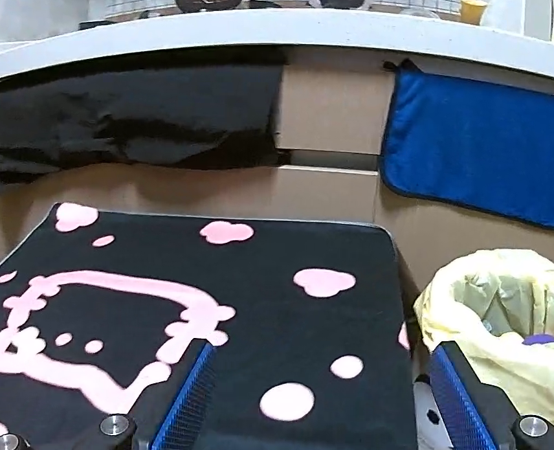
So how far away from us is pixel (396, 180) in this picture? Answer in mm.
Somewhere near 574 mm.
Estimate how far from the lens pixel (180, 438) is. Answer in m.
Somewhere near 0.082 m.
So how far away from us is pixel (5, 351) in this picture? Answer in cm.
Estimated at 36.2 cm.
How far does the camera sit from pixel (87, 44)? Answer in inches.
Roughly 22.4 in from the viewpoint.
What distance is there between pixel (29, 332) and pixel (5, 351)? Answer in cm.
roughly 4.0 cm
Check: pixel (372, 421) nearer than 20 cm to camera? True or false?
False.
